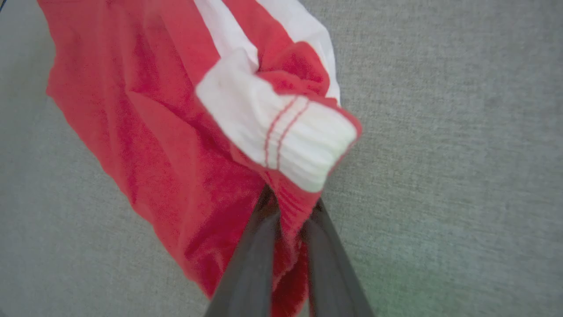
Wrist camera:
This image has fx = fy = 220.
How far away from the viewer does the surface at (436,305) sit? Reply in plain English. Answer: The distance between the lens and the surface at (436,305) is 8.7 cm.
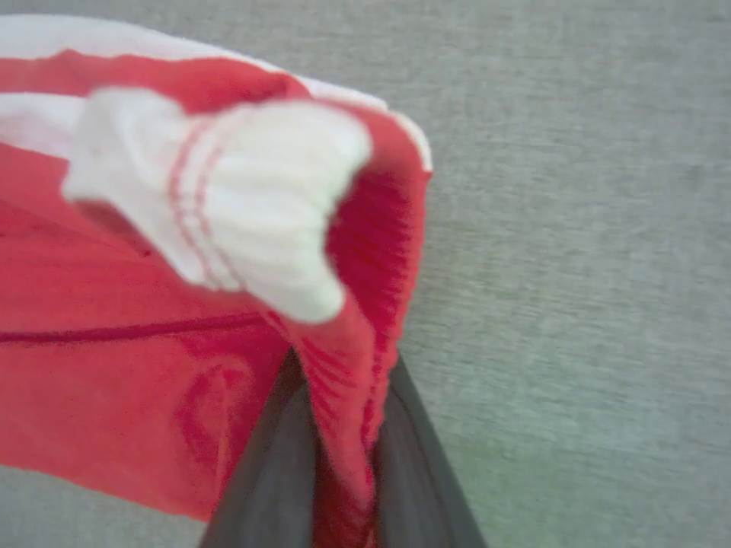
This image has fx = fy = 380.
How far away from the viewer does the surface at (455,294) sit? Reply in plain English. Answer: The distance between the lens and the surface at (455,294) is 10.0 cm.
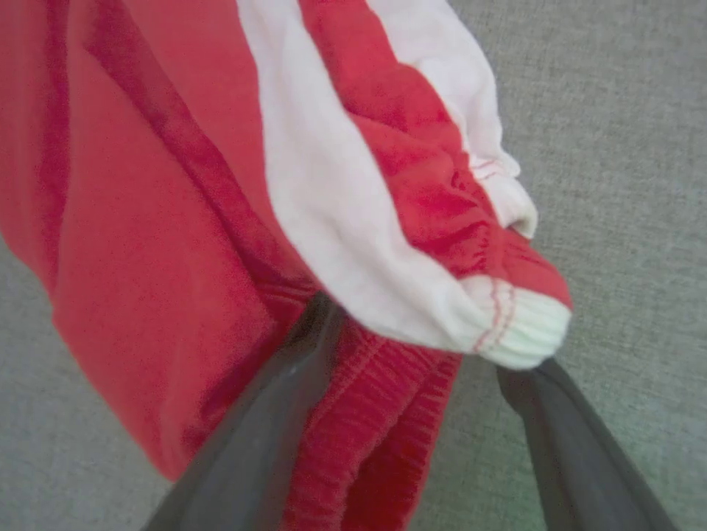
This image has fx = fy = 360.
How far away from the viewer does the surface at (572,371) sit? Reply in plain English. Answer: The distance between the lens and the surface at (572,371) is 8.7 cm.
